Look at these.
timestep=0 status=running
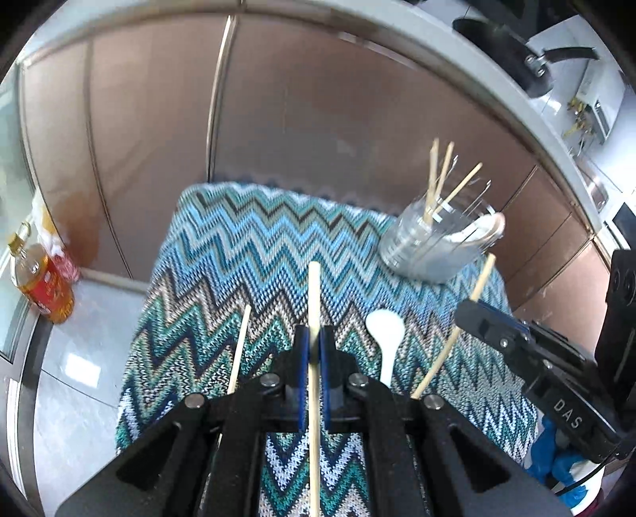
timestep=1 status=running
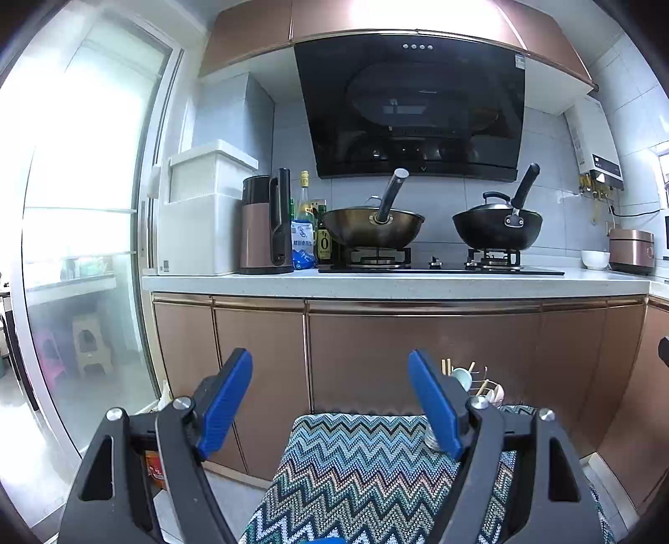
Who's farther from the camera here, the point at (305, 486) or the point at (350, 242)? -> the point at (350, 242)
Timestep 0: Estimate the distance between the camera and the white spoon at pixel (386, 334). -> ~10 in
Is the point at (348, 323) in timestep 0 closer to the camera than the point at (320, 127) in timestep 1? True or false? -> true
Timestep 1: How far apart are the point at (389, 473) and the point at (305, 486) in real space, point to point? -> ~6 in
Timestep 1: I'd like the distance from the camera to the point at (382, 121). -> ~27 in
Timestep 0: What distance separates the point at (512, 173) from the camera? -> ~13 in
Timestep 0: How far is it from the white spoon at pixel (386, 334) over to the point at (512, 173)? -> ~16 in
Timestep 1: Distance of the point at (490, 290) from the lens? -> ~18 in
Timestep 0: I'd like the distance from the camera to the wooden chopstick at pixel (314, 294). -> ~5 in
